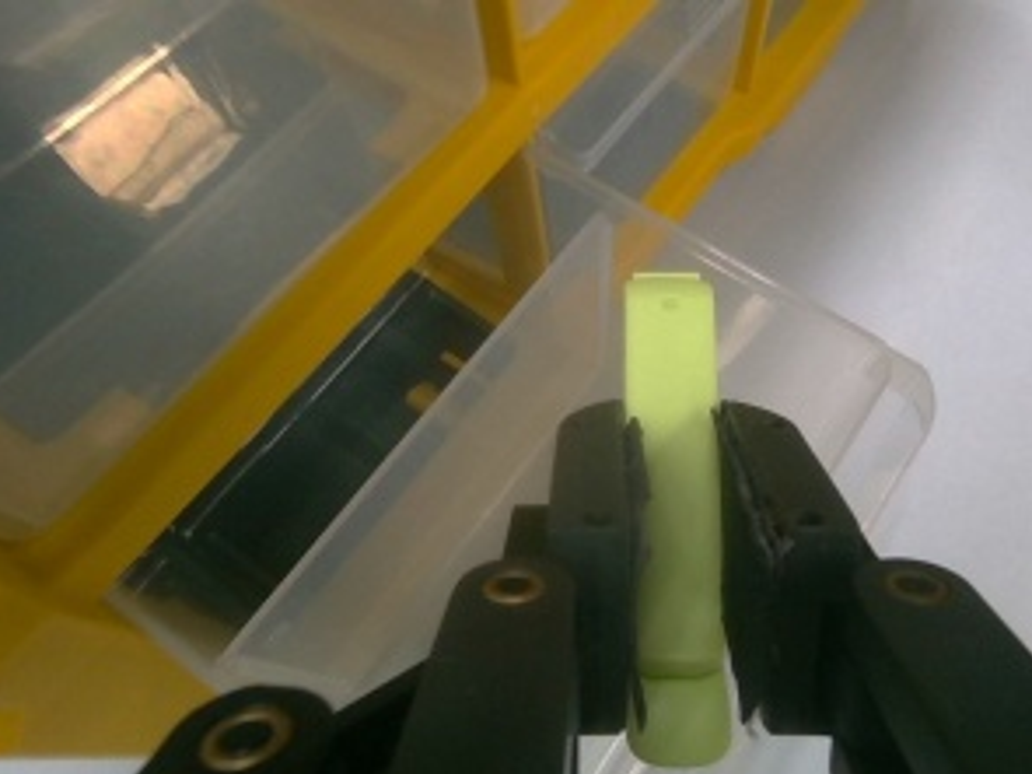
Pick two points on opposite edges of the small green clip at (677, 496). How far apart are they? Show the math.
Real span ≈ 5.7 cm
Edge pixels: (675, 274), (680, 764)
Span in the image = sqrt((680 - 675)^2 + (764 - 274)^2) = 490 px
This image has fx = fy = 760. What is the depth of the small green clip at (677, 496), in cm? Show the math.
Distance = focal length * real span / span in the image = 760 * 5.7 / 490 = 8.8 cm
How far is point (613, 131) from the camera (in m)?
0.18
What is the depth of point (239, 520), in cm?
21.8
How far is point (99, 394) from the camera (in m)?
0.11
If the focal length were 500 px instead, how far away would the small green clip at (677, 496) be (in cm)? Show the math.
Distance = focal length * real span / span in the image = 500 * 5.7 / 490 = 5.8 cm
